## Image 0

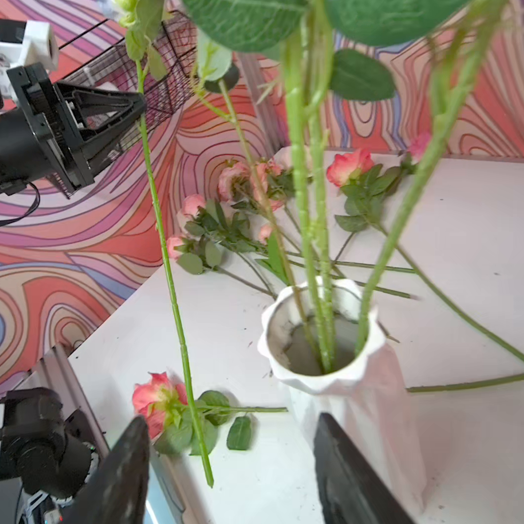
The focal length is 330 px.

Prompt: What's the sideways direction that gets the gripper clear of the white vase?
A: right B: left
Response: B

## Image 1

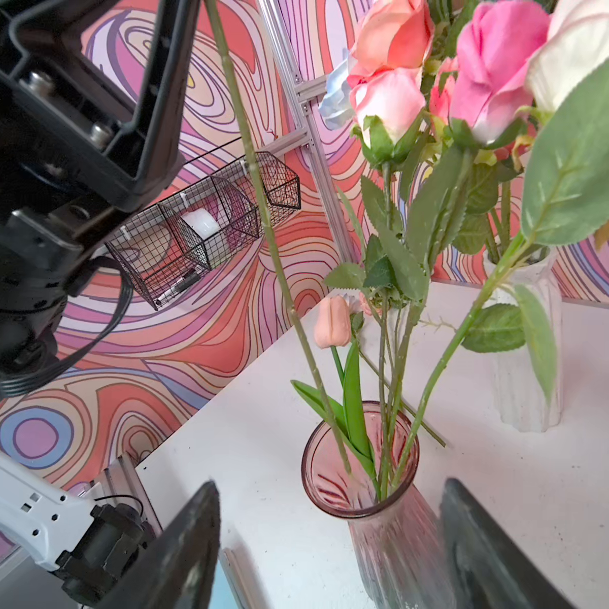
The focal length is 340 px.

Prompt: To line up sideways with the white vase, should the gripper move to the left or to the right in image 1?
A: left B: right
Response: B

